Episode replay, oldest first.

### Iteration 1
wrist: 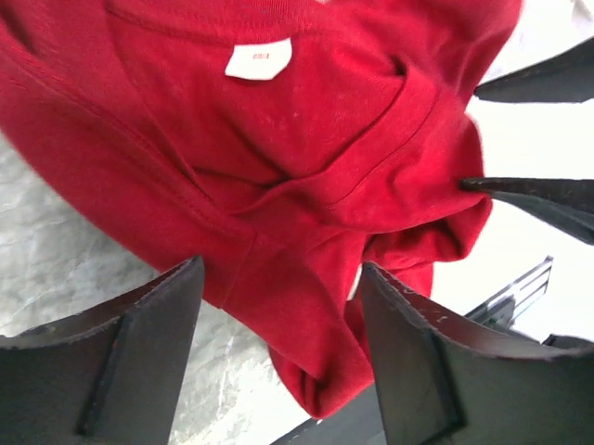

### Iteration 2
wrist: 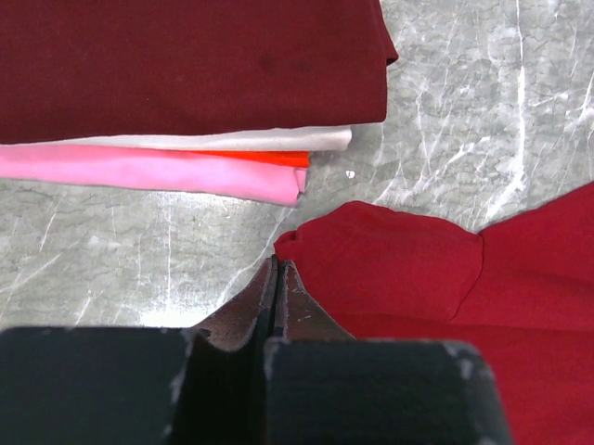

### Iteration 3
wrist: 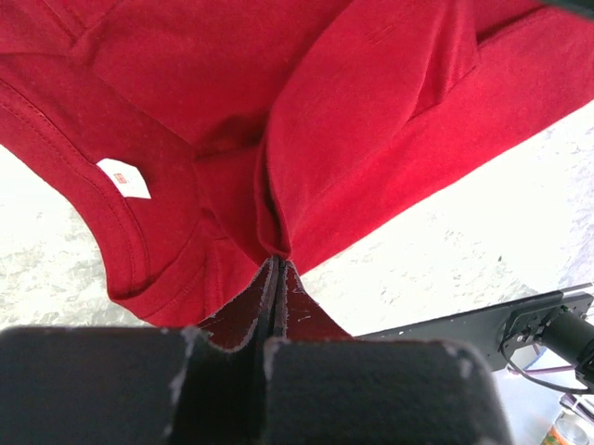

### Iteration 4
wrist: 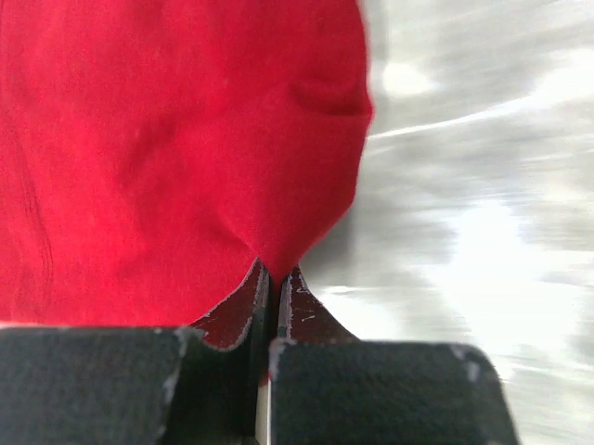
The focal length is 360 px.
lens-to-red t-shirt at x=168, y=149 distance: 0.211 meters.
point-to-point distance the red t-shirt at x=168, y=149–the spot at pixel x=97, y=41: 0.077 meters.
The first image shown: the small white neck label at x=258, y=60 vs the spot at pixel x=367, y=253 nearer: The small white neck label at x=258, y=60.
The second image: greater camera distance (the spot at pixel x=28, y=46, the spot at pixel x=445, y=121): The spot at pixel x=445, y=121.
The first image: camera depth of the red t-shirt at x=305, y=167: 0.167 meters.
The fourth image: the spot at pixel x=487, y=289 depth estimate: 0.178 meters.
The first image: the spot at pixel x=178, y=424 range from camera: 0.204 meters.
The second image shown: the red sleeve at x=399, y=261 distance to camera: 0.281 meters.
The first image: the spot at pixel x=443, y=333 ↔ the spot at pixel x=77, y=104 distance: 0.133 meters.
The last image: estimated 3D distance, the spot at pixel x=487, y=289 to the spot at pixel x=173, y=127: 0.190 meters.
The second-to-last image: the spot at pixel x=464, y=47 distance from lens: 0.257 meters.
